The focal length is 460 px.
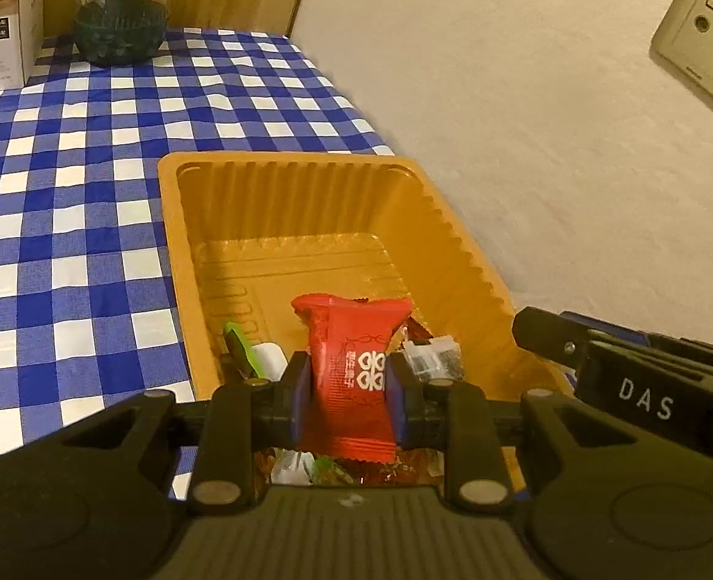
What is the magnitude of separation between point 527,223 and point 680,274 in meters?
0.15

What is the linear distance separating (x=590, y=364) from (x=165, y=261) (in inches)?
11.31

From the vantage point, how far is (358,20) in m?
0.52

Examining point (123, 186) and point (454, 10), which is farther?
point (454, 10)

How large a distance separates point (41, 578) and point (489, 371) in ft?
1.00

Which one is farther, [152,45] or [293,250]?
[152,45]

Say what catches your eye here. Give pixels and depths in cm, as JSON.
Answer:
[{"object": "orange tray", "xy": [314, 207], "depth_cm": 36.3}, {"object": "red candy packet", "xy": [351, 375], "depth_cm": 15.3}]

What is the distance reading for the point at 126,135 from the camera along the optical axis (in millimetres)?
388

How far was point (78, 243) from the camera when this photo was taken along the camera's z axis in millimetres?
297

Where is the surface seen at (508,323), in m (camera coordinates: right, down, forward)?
(0.103, 0.024, 0.300)

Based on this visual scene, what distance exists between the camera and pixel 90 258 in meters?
0.29

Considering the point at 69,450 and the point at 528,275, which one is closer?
the point at 69,450

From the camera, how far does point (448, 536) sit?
0.05 m

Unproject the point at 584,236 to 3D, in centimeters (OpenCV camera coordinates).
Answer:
(18.8, -4.1, 34.1)

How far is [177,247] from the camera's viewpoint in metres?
0.24

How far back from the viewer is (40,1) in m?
0.39

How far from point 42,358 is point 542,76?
17.13 inches

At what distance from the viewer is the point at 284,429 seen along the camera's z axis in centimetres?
9.7
